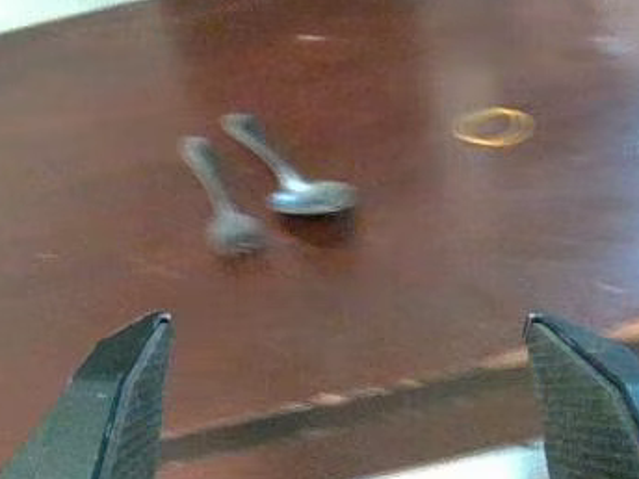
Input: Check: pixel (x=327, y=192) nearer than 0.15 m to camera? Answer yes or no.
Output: No
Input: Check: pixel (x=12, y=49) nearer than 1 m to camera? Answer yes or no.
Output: Yes
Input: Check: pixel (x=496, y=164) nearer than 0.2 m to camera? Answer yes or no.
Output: No
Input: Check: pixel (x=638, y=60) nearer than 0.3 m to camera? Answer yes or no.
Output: No
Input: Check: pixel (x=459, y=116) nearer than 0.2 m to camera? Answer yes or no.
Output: No
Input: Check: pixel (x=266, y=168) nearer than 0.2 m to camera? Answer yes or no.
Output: No
